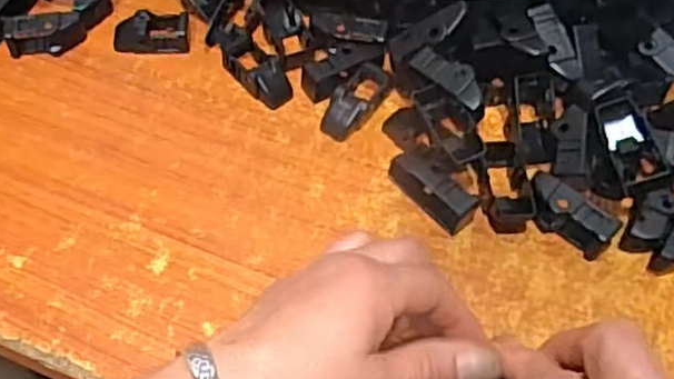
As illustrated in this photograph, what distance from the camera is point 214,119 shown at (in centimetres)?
44.2

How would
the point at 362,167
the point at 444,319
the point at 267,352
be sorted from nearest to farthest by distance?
the point at 267,352 < the point at 444,319 < the point at 362,167

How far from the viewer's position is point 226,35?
0.474 m

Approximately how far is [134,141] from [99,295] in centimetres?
10.1

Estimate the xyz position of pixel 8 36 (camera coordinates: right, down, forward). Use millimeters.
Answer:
(-211, -99, 445)

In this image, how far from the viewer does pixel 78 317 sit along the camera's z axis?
1.202ft

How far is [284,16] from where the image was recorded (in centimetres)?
48.6

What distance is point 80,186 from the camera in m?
0.410

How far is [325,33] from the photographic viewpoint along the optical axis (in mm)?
459

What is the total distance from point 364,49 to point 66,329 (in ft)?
0.778

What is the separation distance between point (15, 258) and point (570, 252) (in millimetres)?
298

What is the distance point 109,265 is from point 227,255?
64mm

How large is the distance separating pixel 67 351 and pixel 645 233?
11.93 inches

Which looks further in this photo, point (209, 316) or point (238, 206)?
point (238, 206)

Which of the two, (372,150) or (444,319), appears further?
(372,150)

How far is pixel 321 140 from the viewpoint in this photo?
43.9cm

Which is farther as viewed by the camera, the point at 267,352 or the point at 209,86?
the point at 209,86

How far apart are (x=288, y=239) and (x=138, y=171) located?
0.098 m

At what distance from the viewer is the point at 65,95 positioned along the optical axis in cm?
44.4

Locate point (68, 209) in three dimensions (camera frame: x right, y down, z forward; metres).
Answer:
(-0.153, 0.011, 0.400)

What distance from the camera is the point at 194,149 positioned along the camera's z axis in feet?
1.411

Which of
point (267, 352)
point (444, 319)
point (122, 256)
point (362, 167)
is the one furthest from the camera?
point (362, 167)

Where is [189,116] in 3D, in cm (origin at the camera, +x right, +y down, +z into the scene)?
(-9.1, -4.5, 44.2)
